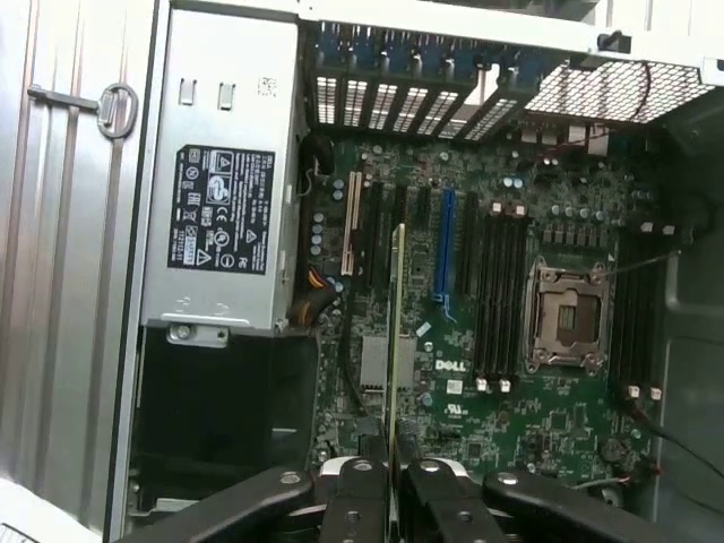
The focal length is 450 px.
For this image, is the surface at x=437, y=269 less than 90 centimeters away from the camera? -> yes
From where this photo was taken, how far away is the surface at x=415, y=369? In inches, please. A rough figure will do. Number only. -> 15
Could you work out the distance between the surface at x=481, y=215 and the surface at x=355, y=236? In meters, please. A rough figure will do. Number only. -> 0.12
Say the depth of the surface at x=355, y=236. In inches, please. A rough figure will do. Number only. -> 14
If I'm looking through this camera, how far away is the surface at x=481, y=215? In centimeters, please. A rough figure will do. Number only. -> 39
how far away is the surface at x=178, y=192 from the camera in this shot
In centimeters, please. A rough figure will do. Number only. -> 23
